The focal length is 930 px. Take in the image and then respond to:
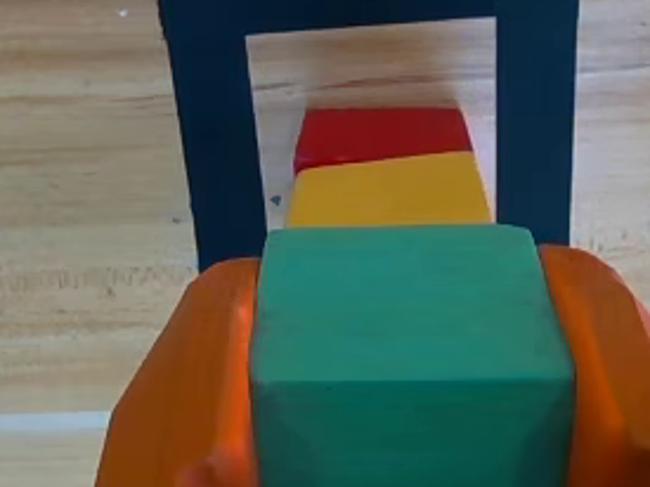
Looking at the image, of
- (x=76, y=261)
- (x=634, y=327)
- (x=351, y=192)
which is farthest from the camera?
(x=76, y=261)

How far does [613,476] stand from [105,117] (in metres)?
0.177

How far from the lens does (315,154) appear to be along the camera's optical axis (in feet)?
0.664

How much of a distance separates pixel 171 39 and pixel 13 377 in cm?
11.5

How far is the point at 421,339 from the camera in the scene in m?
0.119

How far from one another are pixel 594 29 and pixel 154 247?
0.129 m

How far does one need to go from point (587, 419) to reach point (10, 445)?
8.81 inches

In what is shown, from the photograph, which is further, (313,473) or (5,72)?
(5,72)

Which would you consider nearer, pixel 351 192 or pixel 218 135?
pixel 351 192

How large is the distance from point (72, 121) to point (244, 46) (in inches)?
1.99

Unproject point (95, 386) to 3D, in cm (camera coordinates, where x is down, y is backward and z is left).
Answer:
(4.2, -27.7, 6.8)

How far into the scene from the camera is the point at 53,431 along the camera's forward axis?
285mm

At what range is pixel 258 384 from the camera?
11.5 centimetres

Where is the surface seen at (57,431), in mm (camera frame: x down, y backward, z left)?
(57, -285, 81)

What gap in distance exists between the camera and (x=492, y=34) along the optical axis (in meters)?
0.229

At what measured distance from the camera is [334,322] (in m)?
0.123

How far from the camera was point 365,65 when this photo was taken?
0.234 m

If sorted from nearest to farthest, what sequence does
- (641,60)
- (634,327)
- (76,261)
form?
(634,327)
(641,60)
(76,261)

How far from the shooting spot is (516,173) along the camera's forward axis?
24.3 centimetres

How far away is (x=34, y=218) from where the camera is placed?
25.6 cm

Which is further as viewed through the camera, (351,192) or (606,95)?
(606,95)

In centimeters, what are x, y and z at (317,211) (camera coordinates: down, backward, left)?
(-0.6, -17.5, 0.1)
